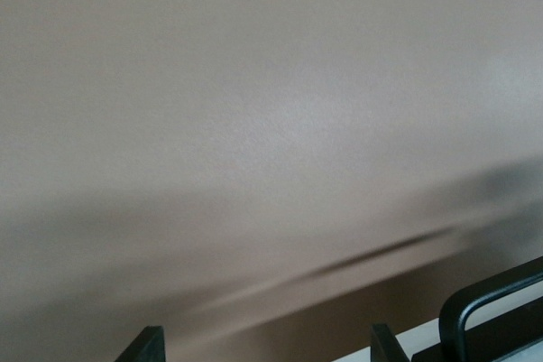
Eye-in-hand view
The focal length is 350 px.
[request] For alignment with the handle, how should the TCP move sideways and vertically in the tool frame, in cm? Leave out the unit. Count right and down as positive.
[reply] 14.3, -1.2
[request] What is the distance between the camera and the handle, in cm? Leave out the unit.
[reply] 20.3
